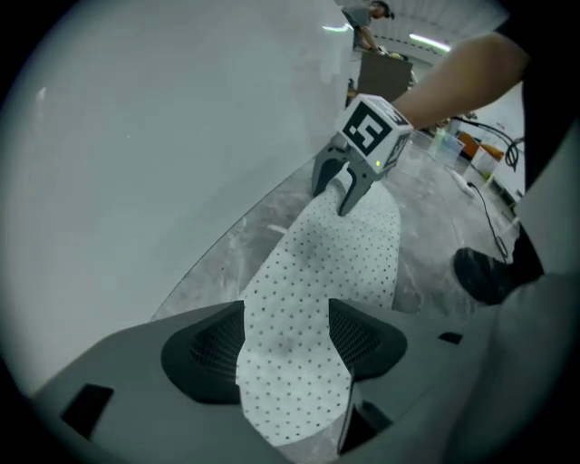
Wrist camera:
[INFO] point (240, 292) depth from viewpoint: 19.2 cm
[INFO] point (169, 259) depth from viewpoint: 17.2 cm
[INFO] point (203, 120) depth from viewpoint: 13.5 cm
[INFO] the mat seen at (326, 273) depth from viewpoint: 19.9 cm
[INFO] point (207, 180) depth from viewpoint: 18.5 cm
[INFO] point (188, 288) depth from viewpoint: 19.2 cm
